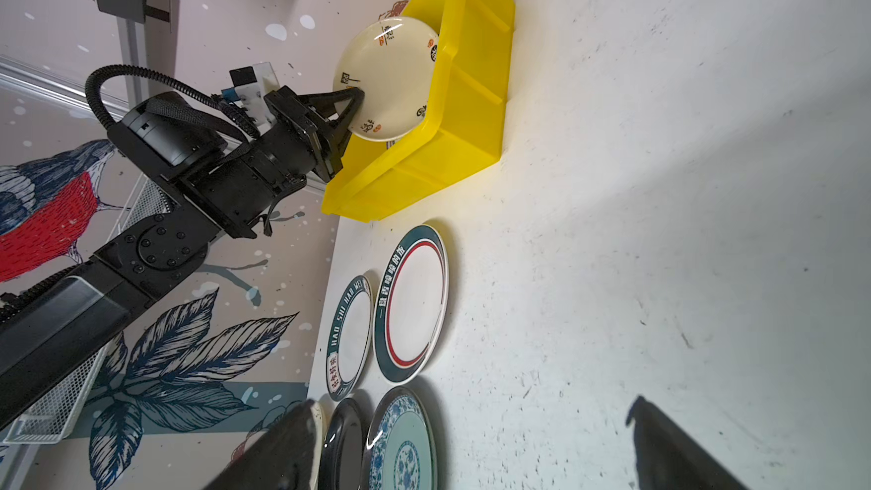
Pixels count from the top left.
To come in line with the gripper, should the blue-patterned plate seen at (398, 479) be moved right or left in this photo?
right
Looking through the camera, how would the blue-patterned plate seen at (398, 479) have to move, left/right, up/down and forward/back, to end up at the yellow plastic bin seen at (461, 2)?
0.066 m to the right, 0.458 m up, 0.012 m back
